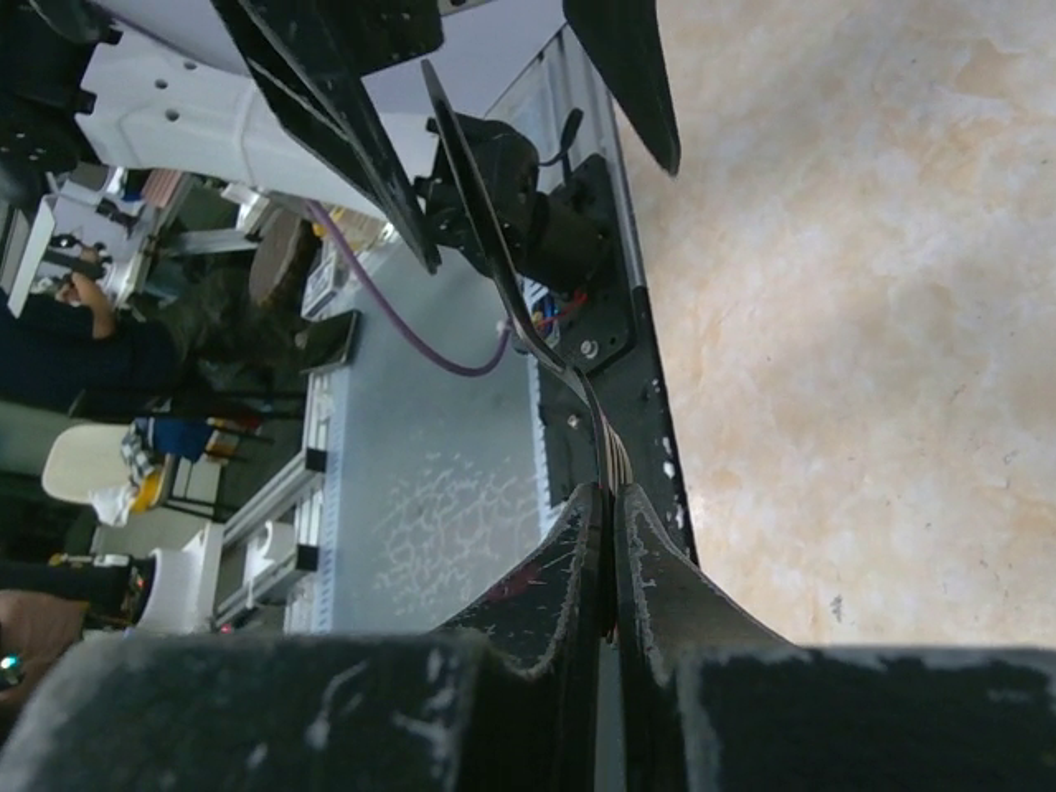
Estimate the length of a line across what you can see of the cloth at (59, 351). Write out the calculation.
Physical span ≈ 35.6 cm
Edges: (46, 406), (70, 308)
Apparent span = √((70 − 46)² + (406 − 308)²) = 101 px
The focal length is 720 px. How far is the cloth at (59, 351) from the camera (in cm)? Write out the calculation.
Distance from the camera = focal length × physical span ÷ apparent span = 720 × 35.6 ÷ 101 = 253.8 cm
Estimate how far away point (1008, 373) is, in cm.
31.6
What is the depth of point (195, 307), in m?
2.680
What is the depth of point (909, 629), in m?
0.318
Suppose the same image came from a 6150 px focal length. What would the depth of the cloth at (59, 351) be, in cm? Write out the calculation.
Distance from the camera = focal length × physical span ÷ apparent span = 6150 × 35.6 ÷ 101 = 2167.7 cm
